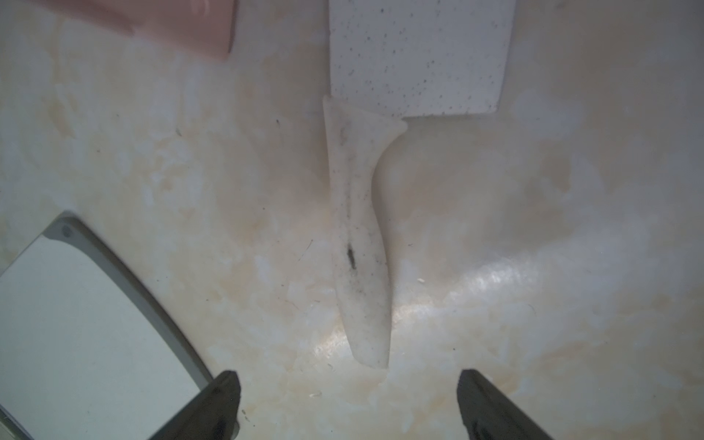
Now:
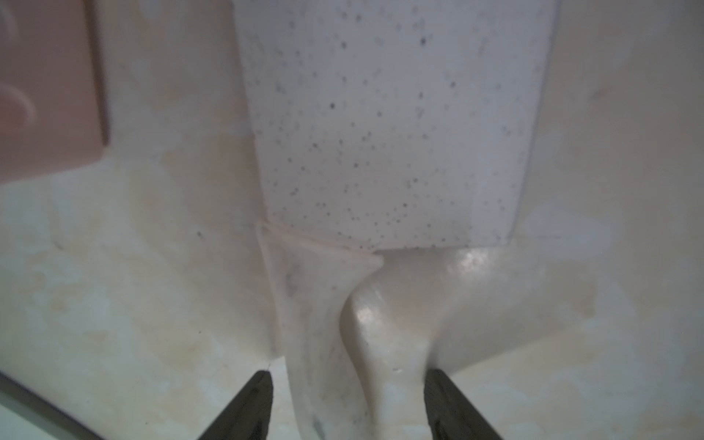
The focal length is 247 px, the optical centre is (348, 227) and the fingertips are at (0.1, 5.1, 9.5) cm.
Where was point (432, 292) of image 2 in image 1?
[442, 172]
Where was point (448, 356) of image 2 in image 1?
[453, 232]
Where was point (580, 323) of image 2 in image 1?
[560, 198]
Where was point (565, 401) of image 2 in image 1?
[554, 280]
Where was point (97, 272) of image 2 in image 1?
[200, 155]
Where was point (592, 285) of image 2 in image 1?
[566, 163]
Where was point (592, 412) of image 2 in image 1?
[577, 293]
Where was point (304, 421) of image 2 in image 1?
[340, 250]
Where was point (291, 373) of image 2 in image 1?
[336, 208]
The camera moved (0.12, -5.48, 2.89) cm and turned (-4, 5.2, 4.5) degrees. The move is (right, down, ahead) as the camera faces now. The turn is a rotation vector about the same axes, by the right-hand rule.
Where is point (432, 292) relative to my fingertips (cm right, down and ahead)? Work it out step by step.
In image 1: (442, 172)
Lens distortion: small
Without the rotation = (442, 172) rotated by (4, -5.2, -4.5) degrees = (413, 149)
Disparity in y = 149 - 292 = -143 px
Pixels from centre = 149 - 227 = -78 px
Depth = (focal length * move down - pixels from centre * move ahead) / disparity = (247 * (-5.48) - (-78) * 2.89) / (-143) = (-1353.56 - (-225.42)) / (-143) = -1128.14 / (-143) = 7.9 cm
Right of the camera ~ 2.7 cm
Down from the camera ~ 1.9 cm
Offset = (right, down, depth) - fingertips = (2.7, 1.9, 7.9) - (0.1, 5.1, 9.5) = (2.6, -3.2, -1.6) cm
Would closing now pinch that exact spot? no
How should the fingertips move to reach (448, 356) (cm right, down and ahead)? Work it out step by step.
In image 1: (453, 232)
Lens distortion: small
Without the rotation = (453, 232) rotated by (4, -5.2, -4.5) degrees = (427, 208)
Disparity in y = 208 - 356 = -148 px
Pixels from centre = 208 - 227 = -19 px
Depth = (focal length * move down - pixels from centre * move ahead) / disparity = (247 * (-5.48) - (-19) * 2.89) / (-148) = (-1353.56 - (-54.91)) / (-148) = -1298.65 / (-148) = 8.8 cm
Right of the camera ~ 3.6 cm
Down from the camera ~ 4.3 cm
Offset = (right, down, depth) - fingertips = (3.6, 4.3, 8.8) - (0.1, 5.1, 9.5) = (3.5, -0.8, -0.7) cm
Would closing now pinch that exact spot? maybe
